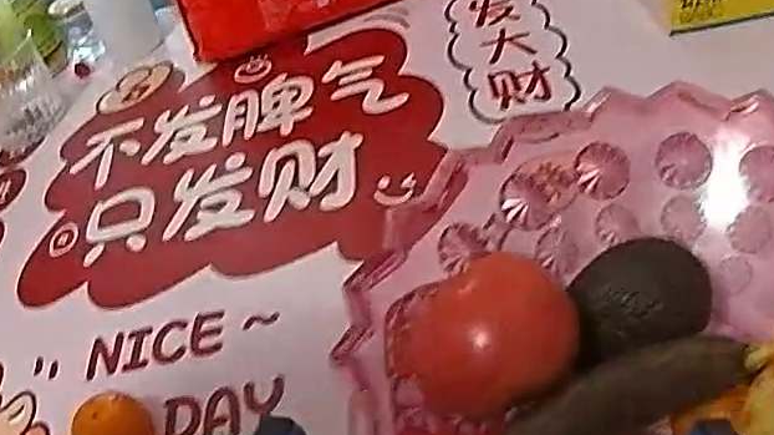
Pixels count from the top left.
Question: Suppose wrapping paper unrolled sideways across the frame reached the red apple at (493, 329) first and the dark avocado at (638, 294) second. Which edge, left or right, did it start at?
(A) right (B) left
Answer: (B)

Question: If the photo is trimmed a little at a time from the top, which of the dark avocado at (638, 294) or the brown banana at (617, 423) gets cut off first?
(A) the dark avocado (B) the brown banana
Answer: (A)

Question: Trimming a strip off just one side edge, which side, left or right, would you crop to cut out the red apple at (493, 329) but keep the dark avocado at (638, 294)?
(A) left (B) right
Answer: (A)

